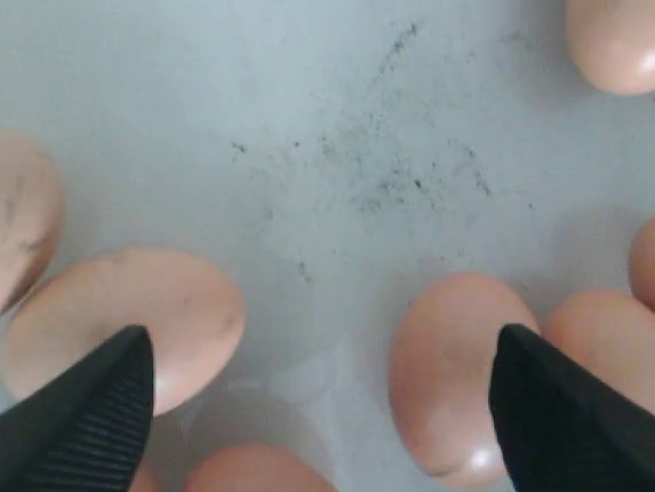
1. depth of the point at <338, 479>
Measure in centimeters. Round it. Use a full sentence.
The point at <338, 479> appears at a camera distance of 17 centimeters.
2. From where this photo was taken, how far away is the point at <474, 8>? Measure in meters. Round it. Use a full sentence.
From the viewpoint of this photo, the point at <474, 8> is 0.17 meters away.
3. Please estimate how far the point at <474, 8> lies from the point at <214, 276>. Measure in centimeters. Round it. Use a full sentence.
The distance separating the point at <474, 8> and the point at <214, 276> is roughly 12 centimeters.
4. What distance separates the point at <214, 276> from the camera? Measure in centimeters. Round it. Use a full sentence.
In this image, the depth of the point at <214, 276> is roughly 14 centimeters.
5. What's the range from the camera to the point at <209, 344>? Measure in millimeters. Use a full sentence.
The camera is separated from the point at <209, 344> by 134 millimeters.
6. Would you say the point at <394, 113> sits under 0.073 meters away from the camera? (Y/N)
N
